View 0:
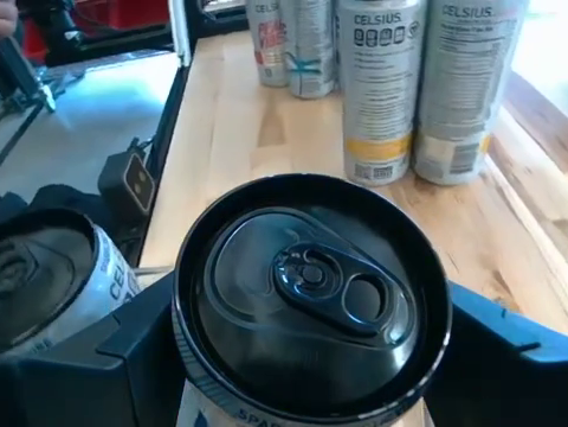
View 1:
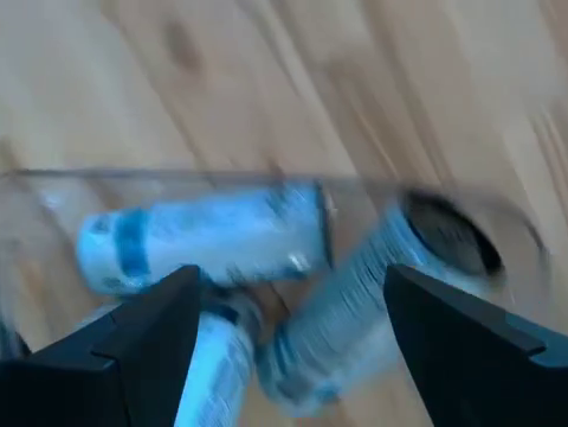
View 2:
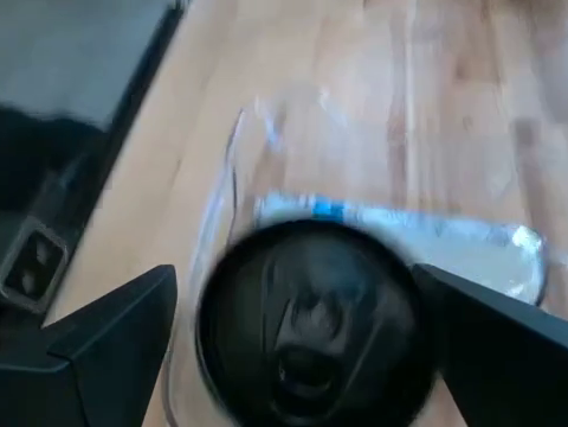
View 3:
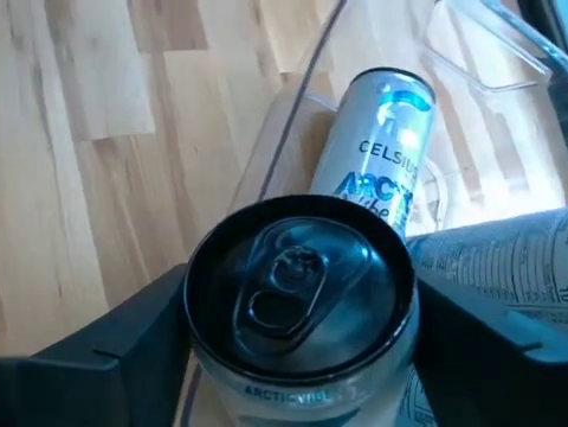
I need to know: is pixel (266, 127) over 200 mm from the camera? Yes
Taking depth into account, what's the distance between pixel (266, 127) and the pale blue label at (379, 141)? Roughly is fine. 76 mm
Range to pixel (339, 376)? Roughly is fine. 74 mm
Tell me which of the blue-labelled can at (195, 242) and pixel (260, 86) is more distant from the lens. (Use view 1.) Pixel (260, 86)
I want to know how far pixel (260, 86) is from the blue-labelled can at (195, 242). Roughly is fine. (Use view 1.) 112 mm
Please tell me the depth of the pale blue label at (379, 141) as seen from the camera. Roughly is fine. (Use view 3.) 201 mm
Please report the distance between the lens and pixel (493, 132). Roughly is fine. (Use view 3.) 333 mm
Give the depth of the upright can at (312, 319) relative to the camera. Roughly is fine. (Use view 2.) 91 mm
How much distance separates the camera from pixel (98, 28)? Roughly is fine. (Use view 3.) 212 mm
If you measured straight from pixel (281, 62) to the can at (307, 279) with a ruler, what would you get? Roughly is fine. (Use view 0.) 433 mm
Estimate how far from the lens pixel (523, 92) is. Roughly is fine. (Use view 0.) 419 mm
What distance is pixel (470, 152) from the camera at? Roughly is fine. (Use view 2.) 319 mm
